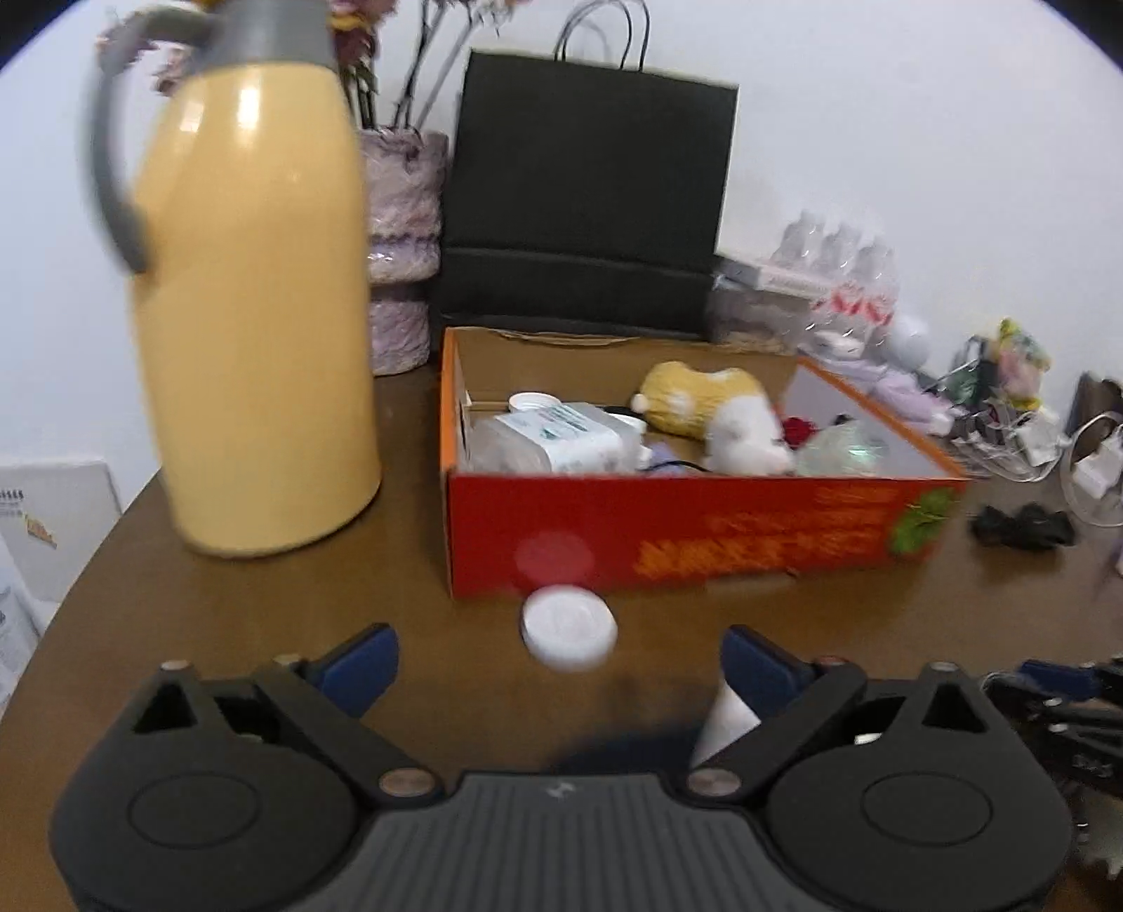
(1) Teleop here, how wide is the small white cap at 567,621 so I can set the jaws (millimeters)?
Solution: 41 mm
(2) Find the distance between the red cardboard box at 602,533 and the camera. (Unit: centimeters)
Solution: 23 cm
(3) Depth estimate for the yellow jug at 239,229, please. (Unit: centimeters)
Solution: 16 cm
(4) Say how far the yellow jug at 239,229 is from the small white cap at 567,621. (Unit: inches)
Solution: 9 in
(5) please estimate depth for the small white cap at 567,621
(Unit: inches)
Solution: 9 in
